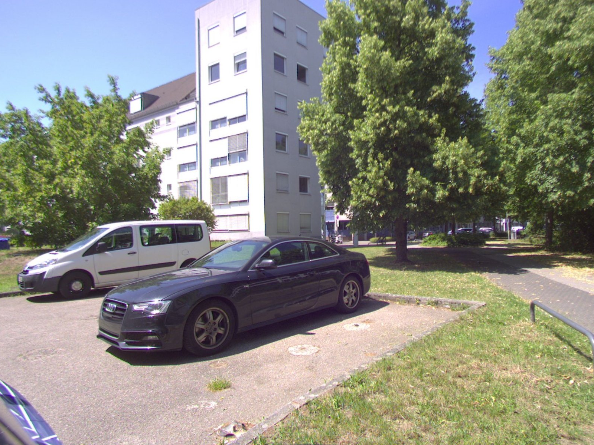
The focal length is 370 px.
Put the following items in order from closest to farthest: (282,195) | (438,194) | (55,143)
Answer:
1. (438,194)
2. (55,143)
3. (282,195)

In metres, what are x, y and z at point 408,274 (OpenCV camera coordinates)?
(3.46, 1.58, 11.35)

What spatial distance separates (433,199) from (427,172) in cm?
104

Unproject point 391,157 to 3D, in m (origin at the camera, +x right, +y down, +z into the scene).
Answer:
(3.29, -2.18, 12.64)

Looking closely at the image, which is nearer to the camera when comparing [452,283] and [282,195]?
[452,283]

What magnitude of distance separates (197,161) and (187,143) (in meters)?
2.24

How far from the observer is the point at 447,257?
1818 centimetres

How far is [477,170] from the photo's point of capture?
428 inches

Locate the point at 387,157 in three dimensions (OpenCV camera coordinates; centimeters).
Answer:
(310, -216, 1257)

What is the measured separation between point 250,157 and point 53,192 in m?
14.4

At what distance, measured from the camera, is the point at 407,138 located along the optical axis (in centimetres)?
1213

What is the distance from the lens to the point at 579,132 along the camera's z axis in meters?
11.7

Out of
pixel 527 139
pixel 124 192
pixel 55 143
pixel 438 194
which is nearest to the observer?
pixel 438 194

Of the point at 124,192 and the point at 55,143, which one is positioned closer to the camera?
the point at 124,192

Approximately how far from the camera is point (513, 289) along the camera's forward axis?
8.51 metres

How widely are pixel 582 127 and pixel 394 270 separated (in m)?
7.63

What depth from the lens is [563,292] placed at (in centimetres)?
781

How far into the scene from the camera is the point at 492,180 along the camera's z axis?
481 inches

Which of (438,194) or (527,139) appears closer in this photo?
(438,194)

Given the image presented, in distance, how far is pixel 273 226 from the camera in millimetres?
28275

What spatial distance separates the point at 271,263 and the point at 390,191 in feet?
27.3

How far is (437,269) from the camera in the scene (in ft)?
43.5

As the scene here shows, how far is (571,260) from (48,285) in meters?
17.5
